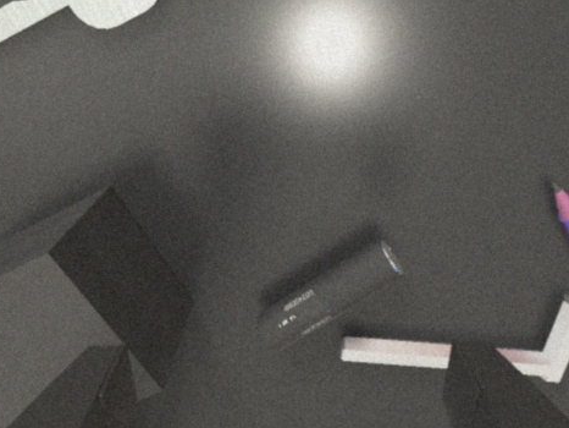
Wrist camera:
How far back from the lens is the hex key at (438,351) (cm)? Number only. 17.1
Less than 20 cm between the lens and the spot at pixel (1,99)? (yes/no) yes
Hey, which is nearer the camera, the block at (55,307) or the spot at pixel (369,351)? block at (55,307)
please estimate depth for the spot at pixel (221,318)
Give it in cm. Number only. 17.6
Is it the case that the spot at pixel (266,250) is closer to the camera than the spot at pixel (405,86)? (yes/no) no
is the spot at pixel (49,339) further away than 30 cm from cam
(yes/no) no
